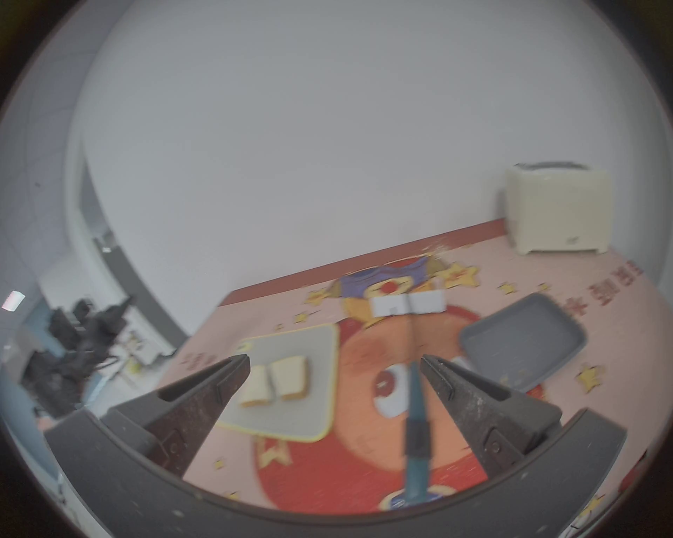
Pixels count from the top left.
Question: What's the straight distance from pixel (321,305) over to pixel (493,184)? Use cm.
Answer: About 52.9 cm apart.

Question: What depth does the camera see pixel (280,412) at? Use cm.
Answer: That's 20.3 cm.

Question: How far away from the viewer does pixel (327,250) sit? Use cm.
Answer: Roughly 53.2 cm from the viewpoint.

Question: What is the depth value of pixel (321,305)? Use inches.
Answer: Approximately 15.4 in.

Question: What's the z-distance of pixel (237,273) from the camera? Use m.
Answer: Depth: 0.657 m.

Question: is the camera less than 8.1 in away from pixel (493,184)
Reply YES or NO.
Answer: NO.

